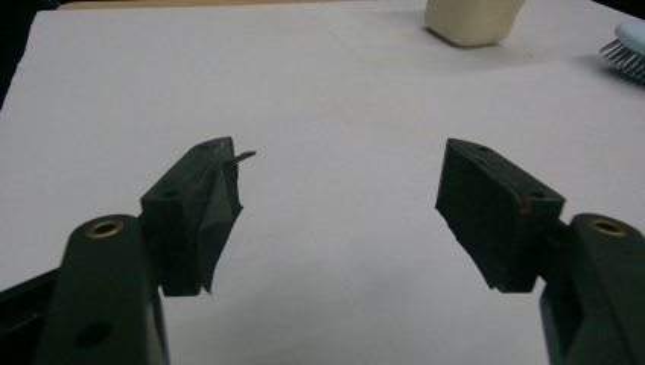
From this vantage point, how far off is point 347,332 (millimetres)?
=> 135 millimetres.
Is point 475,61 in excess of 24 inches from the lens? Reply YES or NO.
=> NO.
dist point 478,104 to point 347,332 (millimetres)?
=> 232 millimetres.
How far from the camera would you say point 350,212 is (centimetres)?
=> 18.1 centimetres.
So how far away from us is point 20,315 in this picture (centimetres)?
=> 6.1 centimetres.
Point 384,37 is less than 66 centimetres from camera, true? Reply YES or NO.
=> YES.
